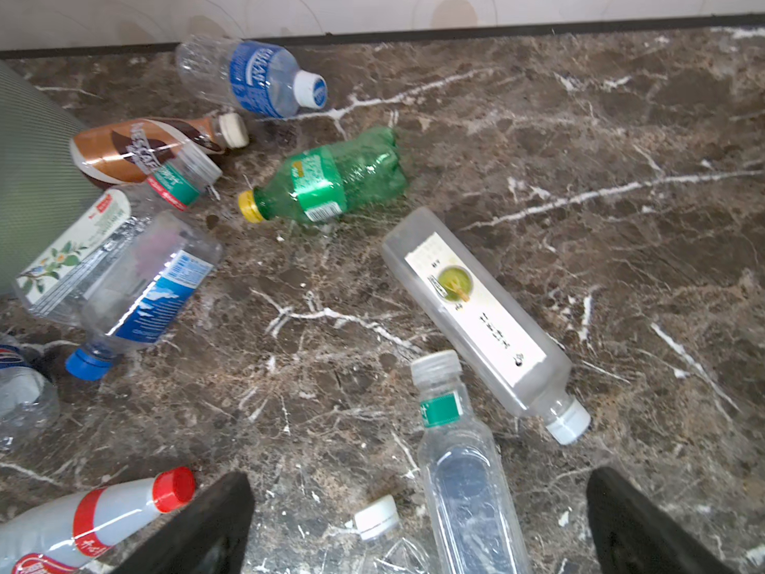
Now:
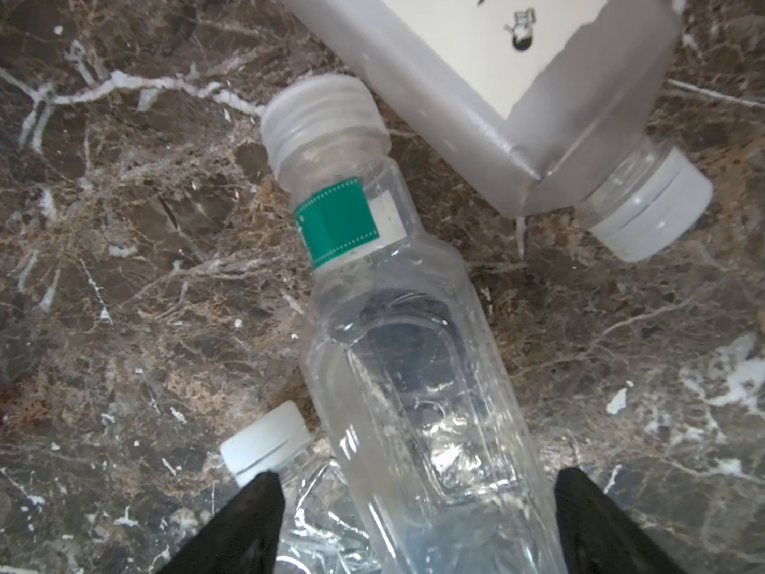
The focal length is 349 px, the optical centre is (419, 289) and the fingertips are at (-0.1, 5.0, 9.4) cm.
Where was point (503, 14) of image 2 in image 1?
[512, 353]
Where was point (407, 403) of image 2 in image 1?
[452, 505]
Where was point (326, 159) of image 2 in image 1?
[440, 383]
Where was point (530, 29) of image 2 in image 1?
[521, 360]
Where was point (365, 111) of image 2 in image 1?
[456, 364]
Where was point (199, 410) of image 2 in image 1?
[329, 495]
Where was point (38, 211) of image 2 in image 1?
[264, 366]
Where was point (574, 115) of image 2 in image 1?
[536, 388]
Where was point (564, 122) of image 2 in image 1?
[533, 390]
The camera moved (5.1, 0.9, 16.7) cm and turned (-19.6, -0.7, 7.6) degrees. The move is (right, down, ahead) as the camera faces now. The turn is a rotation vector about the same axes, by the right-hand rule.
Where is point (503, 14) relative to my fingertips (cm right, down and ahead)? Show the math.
Same point in image 1: (512, 353)
Lens distortion: small, but non-square pixels can throw off triangulation
Estimated depth ≈ 8.4 cm
Right of the camera ≈ 2.0 cm
Down from the camera ≈ -6.2 cm
Offset = (right, down, depth) - fingertips = (2.0, -6.2, 8.4) - (-0.1, 5.0, 9.4) = (2.1, -11.2, -1.0) cm
Between the fingers? no
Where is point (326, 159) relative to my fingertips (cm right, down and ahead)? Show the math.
Same point in image 1: (440, 383)
Lens distortion: small
Without the rotation = (440, 383) rotated by (19.6, 0.7, -7.6) degrees = (448, 258)
Disparity in x = 448 - 326 = 122 px
Pixels from centre = 448 - 419 = 29 px
Depth = (focal length · move right - pixels from centre · move ahead) / disparity = (349 · 5.1 - 29 · 16.7) / 122 = (1779.9 - 484.3) / 122 = 1295.6 / 122 = 10.6 cm
Right of the camera ≈ -2.8 cm
Down from the camera ≈ -3.7 cm
Offset = (right, down, depth) - fingertips = (-2.8, -3.7, 10.6) - (-0.1, 5.0, 9.4) = (-2.7, -8.7, 1.2) cm
Between the fingers? no
